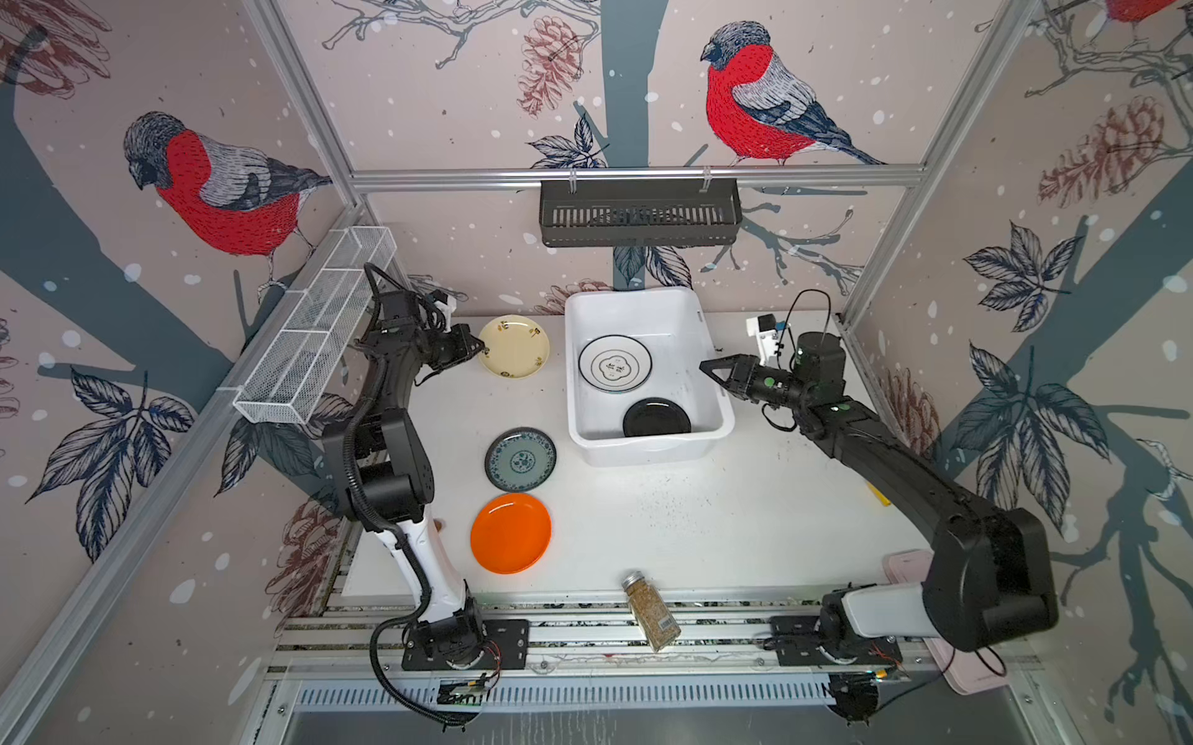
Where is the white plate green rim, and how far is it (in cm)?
(610, 364), 111.8 cm
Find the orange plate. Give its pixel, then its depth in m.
(512, 531), 0.868 m
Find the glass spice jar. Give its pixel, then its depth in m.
(662, 631), 0.719 m
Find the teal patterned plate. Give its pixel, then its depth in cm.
(521, 458), 97.0 cm
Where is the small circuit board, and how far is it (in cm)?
(448, 693), 71.9 cm
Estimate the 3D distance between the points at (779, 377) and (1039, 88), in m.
0.60
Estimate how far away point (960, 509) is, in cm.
45.7
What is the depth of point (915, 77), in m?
0.82
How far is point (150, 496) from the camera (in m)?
0.54
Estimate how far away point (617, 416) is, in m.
1.02
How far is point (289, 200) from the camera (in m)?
0.81
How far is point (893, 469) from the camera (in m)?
0.53
